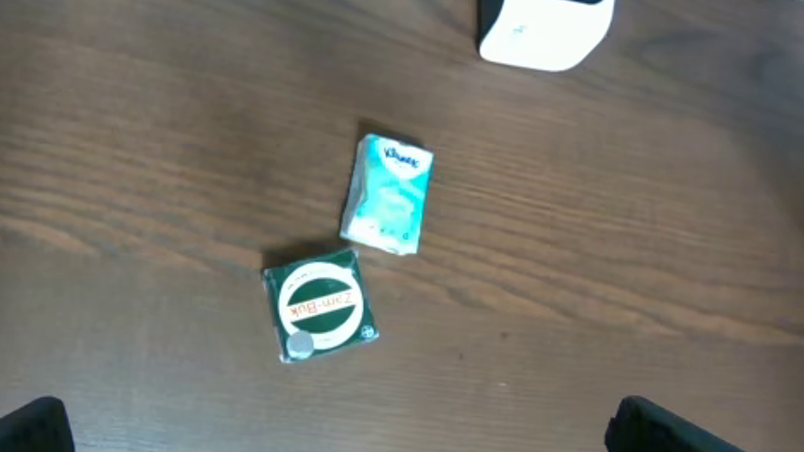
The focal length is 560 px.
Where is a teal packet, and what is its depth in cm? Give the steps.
Position in the image: (390, 182)
Opposite edges: (377, 248), (400, 142)
Apparent size = sqrt((400 - 377)**2 + (248 - 142)**2) = 108 px
True size ~ 7.6 cm
Distance from the camera = focal length * true size / apparent size = 560 * 7.6 / 108 = 39.4 cm
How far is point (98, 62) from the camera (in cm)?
38.5
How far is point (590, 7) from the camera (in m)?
0.408
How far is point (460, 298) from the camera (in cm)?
41.1
